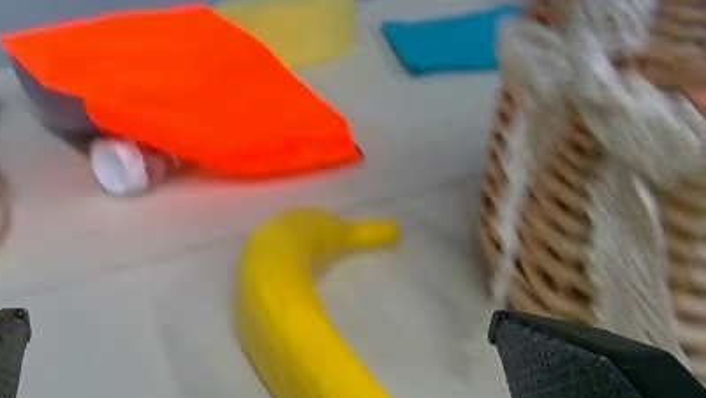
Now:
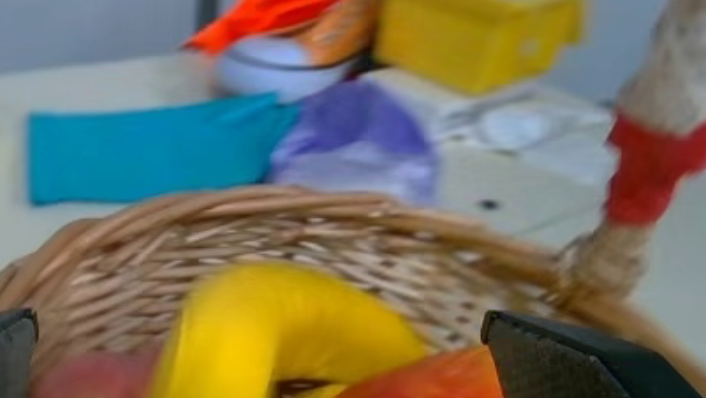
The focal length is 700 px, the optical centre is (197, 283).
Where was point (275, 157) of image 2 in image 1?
hidden
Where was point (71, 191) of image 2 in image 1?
[442, 64]
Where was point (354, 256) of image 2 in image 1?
out of view
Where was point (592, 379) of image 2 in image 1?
on the gripper
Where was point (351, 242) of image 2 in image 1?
out of view
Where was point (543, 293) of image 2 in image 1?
out of view
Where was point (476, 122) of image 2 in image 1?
out of view
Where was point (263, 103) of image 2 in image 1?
out of view
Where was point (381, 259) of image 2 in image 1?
out of view
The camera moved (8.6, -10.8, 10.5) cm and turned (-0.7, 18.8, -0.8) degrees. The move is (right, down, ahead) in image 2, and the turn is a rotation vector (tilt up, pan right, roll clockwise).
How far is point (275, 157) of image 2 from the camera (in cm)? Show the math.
Match in image 1: hidden, so can't triangulate
Estimated depth ≈ 40.9 cm
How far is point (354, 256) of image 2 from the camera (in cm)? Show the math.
Match in image 1: out of view, so can't triangulate
Estimated depth ≈ 23.7 cm
